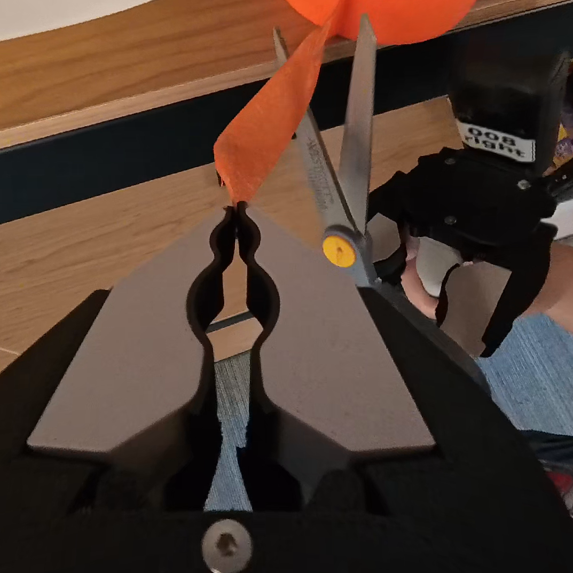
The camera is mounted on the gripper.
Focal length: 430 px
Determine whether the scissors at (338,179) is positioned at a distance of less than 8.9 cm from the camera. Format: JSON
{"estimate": false}
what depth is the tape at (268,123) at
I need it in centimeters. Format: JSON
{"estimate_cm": 14}
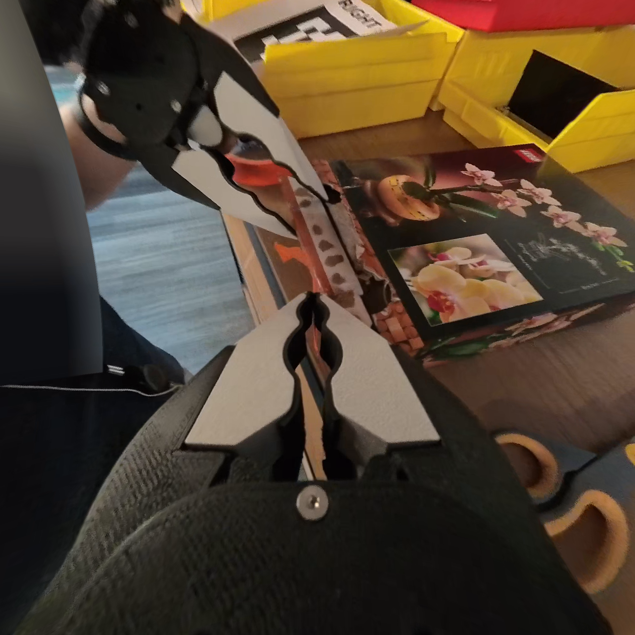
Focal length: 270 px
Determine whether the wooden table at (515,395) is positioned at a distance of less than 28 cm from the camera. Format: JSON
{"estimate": true}
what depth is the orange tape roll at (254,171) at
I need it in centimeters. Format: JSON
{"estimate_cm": 30}
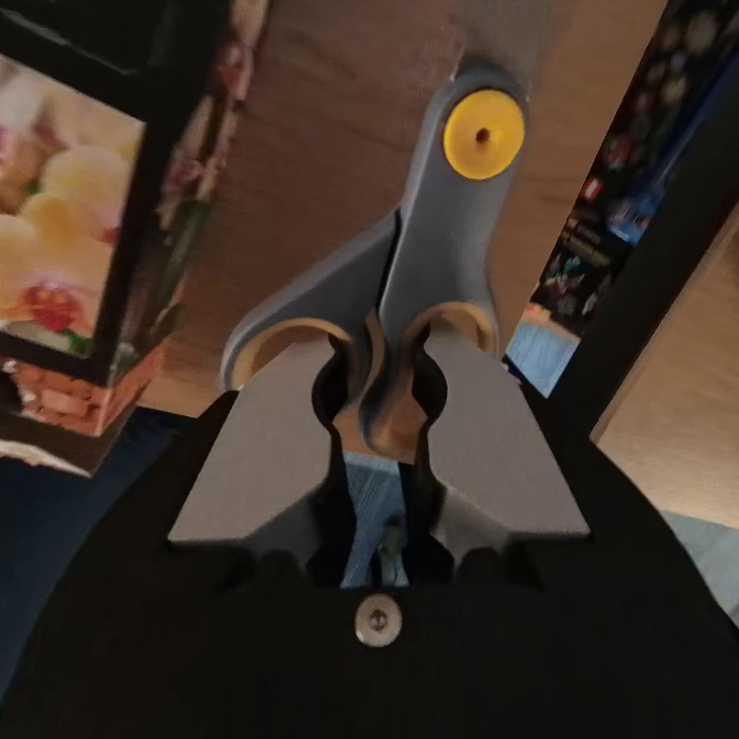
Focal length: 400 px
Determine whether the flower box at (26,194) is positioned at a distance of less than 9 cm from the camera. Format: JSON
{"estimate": false}
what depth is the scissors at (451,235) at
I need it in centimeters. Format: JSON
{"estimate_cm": 9}
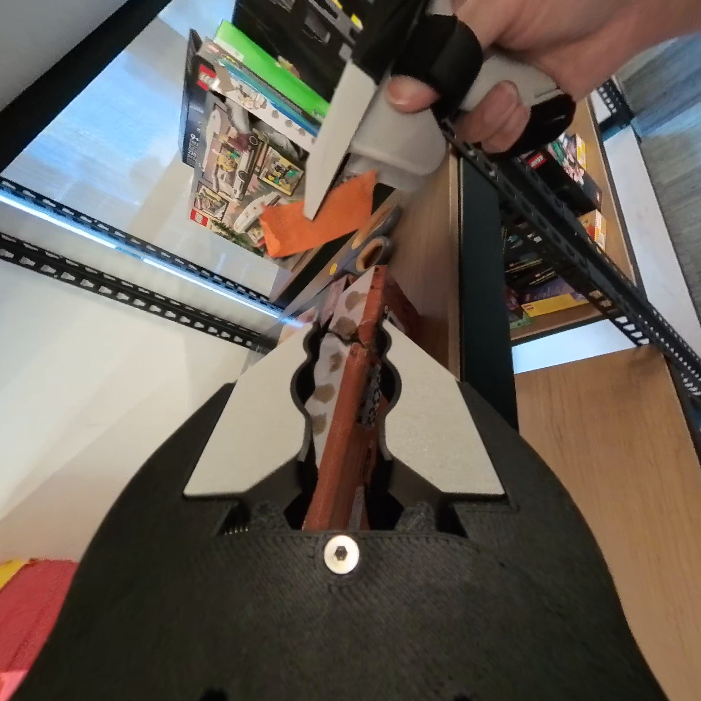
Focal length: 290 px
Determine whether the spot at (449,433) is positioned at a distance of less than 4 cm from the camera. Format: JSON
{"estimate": false}
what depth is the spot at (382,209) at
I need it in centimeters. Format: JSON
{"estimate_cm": 34}
